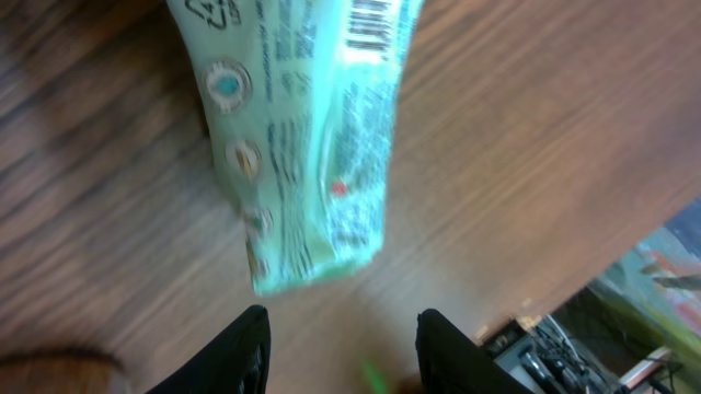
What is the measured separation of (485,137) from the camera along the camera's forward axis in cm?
17.9

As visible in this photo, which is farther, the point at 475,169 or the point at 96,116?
the point at 475,169

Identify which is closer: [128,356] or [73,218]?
[73,218]

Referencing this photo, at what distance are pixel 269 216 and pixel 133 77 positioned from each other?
56 millimetres

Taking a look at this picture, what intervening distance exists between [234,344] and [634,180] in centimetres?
33.5

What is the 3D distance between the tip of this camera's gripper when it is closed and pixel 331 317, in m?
0.12

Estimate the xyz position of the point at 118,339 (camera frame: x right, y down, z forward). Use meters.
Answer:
(-0.098, 0.062, 0.151)

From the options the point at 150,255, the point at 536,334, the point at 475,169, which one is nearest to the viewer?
the point at 150,255

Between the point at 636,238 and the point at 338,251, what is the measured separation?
383mm

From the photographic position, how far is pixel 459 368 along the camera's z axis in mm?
63

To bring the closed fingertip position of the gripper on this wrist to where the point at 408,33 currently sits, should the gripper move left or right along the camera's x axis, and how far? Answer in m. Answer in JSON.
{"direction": "right", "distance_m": 0.018}

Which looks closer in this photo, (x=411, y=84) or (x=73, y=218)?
(x=73, y=218)

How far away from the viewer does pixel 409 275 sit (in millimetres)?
219

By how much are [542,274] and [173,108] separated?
317 millimetres

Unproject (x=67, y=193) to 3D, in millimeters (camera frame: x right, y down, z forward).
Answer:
(-88, -1, 111)

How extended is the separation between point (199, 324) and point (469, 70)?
16.8cm

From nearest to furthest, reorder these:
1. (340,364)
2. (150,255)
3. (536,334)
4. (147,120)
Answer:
(147,120) < (150,255) < (340,364) < (536,334)

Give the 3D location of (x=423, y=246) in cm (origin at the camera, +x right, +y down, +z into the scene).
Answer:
(4.5, 3.0, 20.9)

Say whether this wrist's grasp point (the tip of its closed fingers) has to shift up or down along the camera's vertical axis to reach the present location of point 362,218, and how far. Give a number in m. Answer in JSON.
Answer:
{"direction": "up", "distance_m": 0.026}

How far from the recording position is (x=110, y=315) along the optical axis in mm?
142

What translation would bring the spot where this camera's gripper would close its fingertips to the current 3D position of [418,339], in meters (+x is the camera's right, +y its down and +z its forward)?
(0.020, 0.004, 0.001)

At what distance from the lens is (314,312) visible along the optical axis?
0.20 metres

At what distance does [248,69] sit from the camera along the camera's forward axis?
0.291 ft

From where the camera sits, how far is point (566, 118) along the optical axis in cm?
20.0

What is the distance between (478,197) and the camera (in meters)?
0.20

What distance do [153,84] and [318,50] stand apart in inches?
2.00

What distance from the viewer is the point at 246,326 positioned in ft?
0.26
